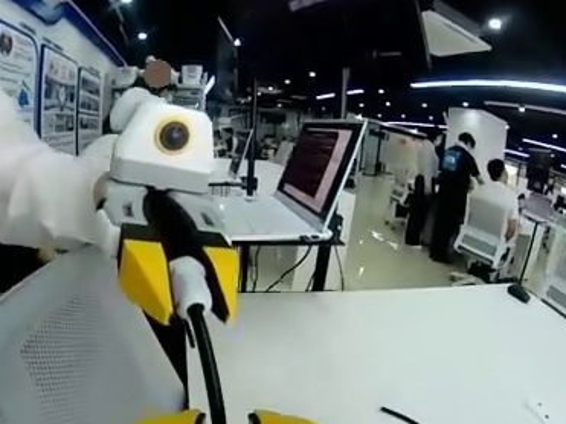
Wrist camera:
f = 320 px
What is the distance between the camera and point (113, 8)? A rough figure will do. Tell me briefly.
The distance between the lens and point (113, 8) is 2.9 m.
What depth does the camera see point (446, 371) at? A rough figure will do. Tell me briefly.
Relative to the camera, point (446, 371) sits at a depth of 0.5 m.
Tell me the distance from the viewpoint to point (382, 95). A rough figure will do. Tell me briefly.
Point (382, 95) appears at a camera distance of 5.5 m.
What's the distance from my viewpoint to point (479, 112)? A rough figure will do. Tell me briefly.
Looking through the camera, point (479, 112) is about 5.1 m away.
Checking: how far is point (438, 234) from my camera right now? A rough figure will do. Tell me briefly.
Measured from the camera, point (438, 234) is 3.3 m away.
So which is further, the gland at (188, 285) or point (321, 157)? Tell me briefly.
Between the gland at (188, 285) and point (321, 157), the more distant from the lens is point (321, 157).
how far away is point (432, 80) from the camera in this shot
A rough figure will do. Tell me briefly.
Relative to the camera, point (432, 80) sits at a depth of 4.6 m.
